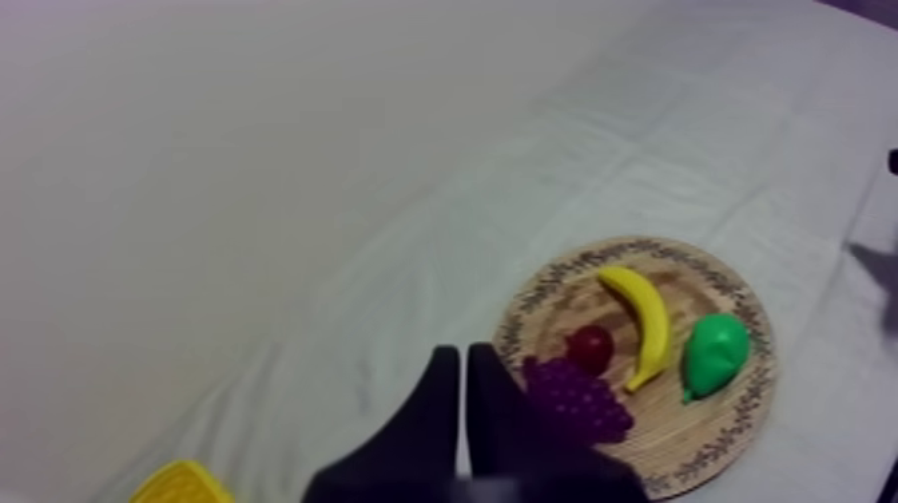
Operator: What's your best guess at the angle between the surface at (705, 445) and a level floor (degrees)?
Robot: Roughly 9 degrees.
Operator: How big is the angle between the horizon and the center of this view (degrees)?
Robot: Roughly 47 degrees.
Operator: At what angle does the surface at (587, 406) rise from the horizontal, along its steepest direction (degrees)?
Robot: Roughly 17 degrees.
